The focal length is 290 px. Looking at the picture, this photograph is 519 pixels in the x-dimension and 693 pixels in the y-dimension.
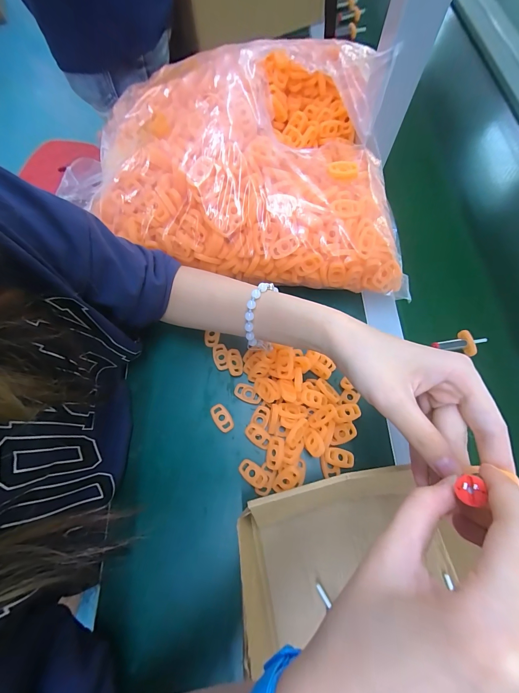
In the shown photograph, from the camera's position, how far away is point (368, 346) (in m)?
0.200

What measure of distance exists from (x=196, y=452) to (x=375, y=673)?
237mm

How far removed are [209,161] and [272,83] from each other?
0.472ft

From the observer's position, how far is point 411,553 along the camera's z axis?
0.131 m

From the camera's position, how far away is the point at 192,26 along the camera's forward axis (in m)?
0.527

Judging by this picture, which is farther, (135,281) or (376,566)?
(135,281)

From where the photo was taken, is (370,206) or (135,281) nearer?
(135,281)

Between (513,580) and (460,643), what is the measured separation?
27 millimetres

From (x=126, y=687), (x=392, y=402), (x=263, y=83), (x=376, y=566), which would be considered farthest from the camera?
(x=263, y=83)

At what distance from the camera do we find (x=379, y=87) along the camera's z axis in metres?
0.310

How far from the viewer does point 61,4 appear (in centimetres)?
41.2

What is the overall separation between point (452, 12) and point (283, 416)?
2.492ft

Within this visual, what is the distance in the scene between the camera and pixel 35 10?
44.5 cm

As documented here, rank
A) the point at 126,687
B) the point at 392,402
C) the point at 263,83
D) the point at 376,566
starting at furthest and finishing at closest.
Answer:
the point at 263,83 → the point at 126,687 → the point at 392,402 → the point at 376,566

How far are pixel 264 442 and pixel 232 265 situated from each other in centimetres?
19.9

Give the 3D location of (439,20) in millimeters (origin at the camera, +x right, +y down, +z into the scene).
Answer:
(162, -292, 260)

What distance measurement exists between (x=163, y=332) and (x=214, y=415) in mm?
117

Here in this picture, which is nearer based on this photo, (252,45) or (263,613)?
(263,613)

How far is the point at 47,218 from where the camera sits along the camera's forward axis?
0.203 meters

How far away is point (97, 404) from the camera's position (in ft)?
1.019

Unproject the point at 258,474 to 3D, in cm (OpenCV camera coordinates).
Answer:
(-0.1, 13.1, 29.7)

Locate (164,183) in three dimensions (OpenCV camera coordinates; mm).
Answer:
(-97, -166, 295)

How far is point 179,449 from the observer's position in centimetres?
31.9
